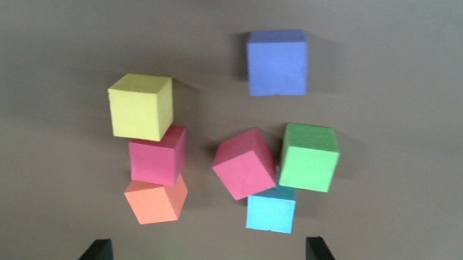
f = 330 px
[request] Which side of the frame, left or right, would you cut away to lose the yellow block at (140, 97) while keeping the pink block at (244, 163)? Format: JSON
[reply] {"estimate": "left"}
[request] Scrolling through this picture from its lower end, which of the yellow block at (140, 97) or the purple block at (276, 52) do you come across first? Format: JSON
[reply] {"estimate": "the yellow block"}
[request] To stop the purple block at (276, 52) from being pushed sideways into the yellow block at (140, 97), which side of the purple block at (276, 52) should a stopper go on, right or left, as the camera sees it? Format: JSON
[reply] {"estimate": "left"}
